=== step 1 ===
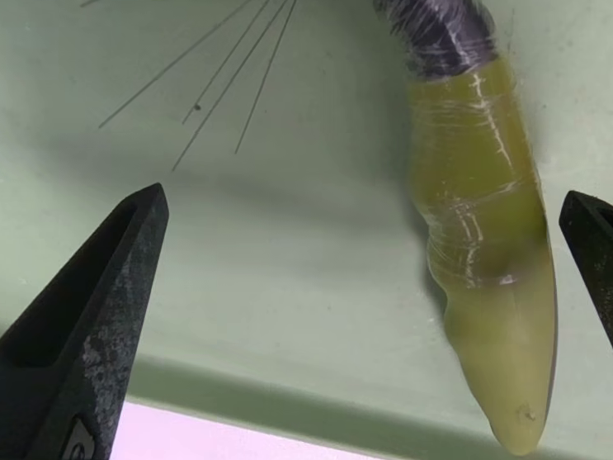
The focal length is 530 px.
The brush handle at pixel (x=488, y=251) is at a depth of 4.7 inches.
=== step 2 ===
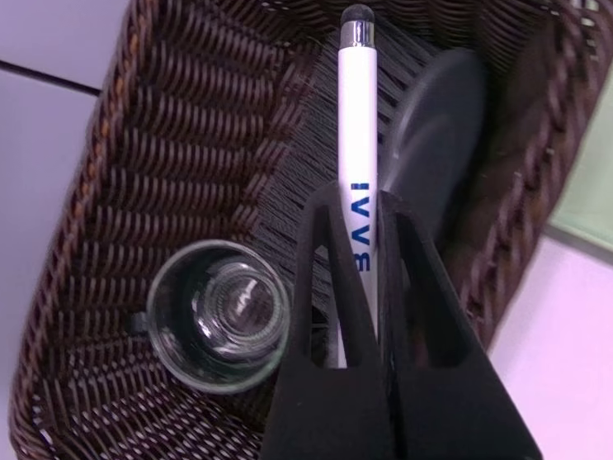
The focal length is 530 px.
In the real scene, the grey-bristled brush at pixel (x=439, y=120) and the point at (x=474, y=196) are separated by 1.4 inches, point to point.
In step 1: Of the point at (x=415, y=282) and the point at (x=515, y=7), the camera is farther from the point at (x=415, y=282).
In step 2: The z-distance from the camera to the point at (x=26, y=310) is 10.6 inches.
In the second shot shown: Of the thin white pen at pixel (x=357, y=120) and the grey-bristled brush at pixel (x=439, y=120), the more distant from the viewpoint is the grey-bristled brush.
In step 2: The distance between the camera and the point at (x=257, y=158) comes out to 12.8 inches.
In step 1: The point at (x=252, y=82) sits 5.3 inches from the camera.
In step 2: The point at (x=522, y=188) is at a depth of 6.9 inches.
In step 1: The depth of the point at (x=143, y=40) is 5.1 inches.
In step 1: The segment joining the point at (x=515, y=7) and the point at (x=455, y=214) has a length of 2.1 inches.
